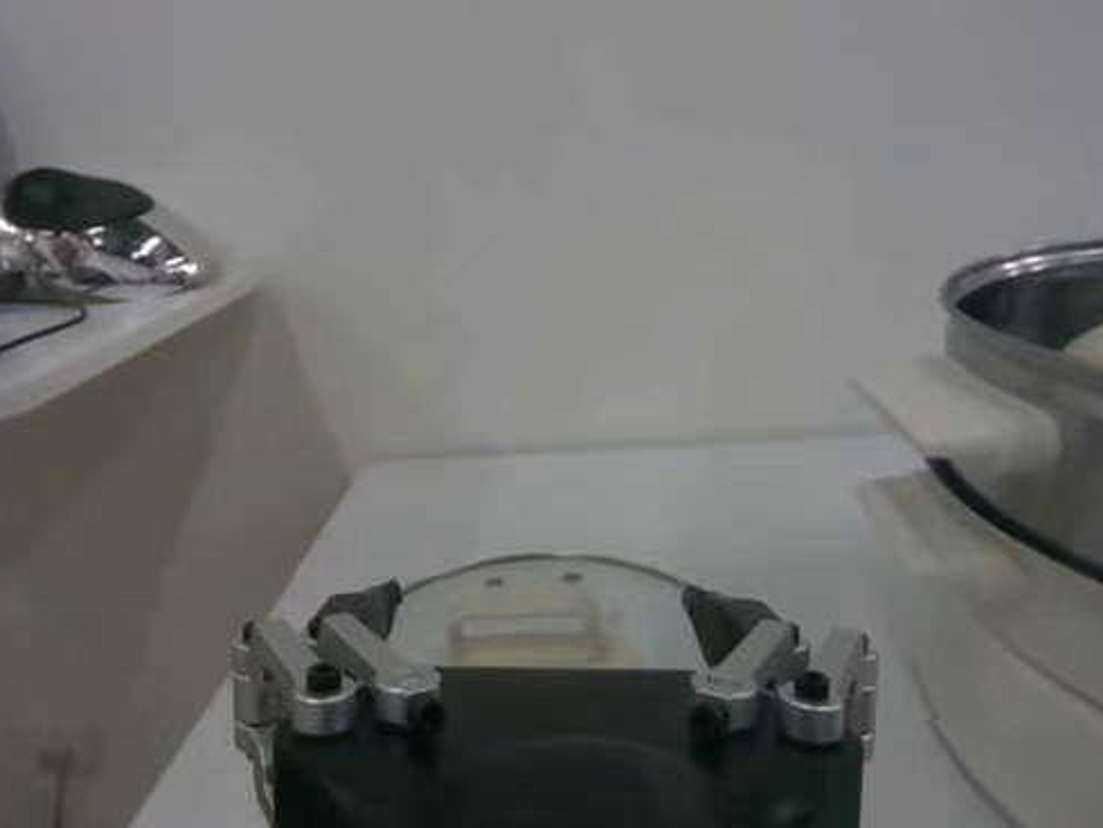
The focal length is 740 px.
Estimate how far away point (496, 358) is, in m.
0.71
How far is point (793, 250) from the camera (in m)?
0.65
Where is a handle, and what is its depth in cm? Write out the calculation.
Pixel: (969, 424)
Edge pixels: (874, 372), (1045, 467)
Size in the image = sqrt((1045 - 874)**2 + (467 - 372)**2) = 196 px
True size ~ 7.7 cm
Distance = focal length * true size / size in the image = 740 * 7.7 / 196 = 29.1 cm
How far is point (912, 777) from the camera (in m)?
0.36
